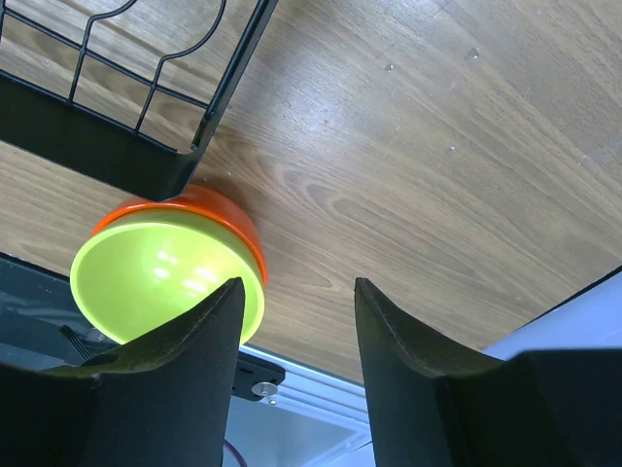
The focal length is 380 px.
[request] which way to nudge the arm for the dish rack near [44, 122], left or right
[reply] Left
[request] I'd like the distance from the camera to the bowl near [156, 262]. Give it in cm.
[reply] 25.8 centimetres
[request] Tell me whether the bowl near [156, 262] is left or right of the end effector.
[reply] Left
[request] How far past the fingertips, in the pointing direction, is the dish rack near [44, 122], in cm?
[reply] 8.6 centimetres
